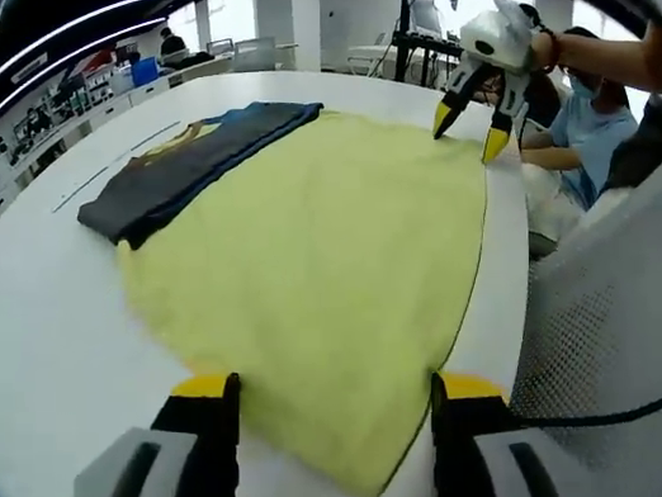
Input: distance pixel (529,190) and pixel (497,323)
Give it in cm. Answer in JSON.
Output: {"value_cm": 75.5}
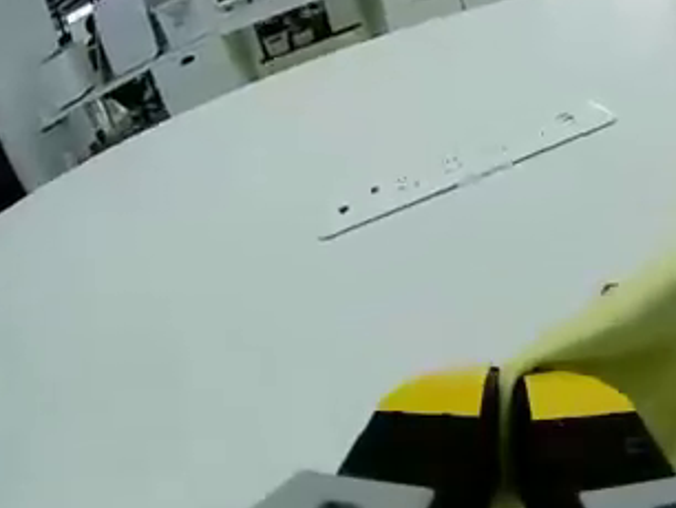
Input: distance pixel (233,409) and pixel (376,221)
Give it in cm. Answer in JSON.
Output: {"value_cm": 19.0}
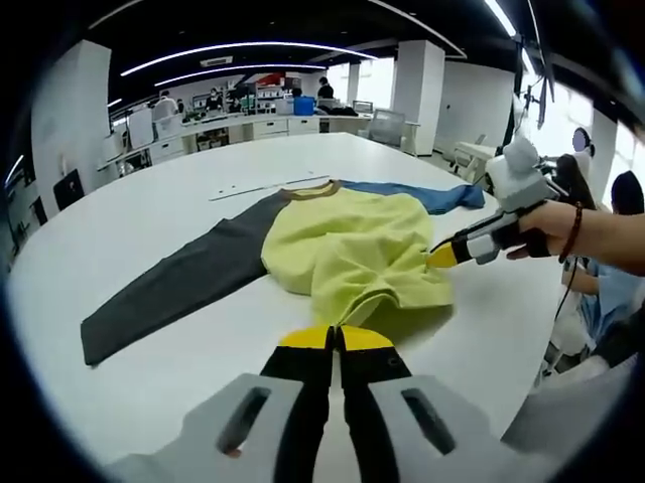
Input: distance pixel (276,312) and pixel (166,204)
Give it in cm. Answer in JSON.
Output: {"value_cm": 39.6}
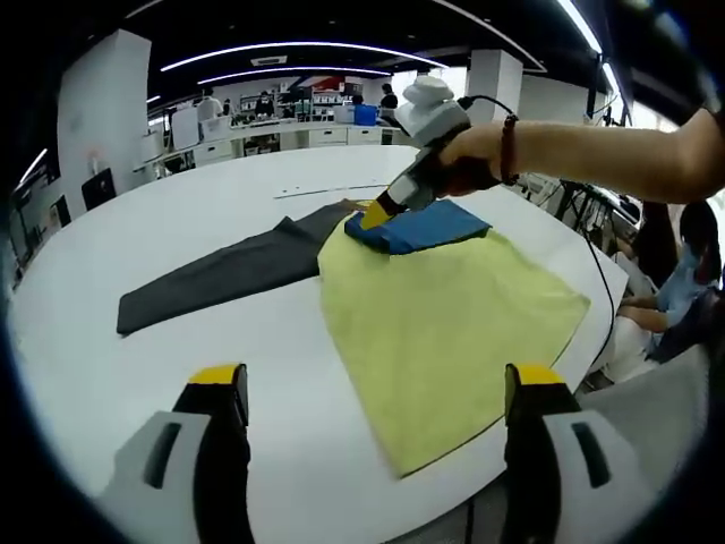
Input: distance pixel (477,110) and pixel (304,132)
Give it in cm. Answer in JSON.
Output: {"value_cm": 330.1}
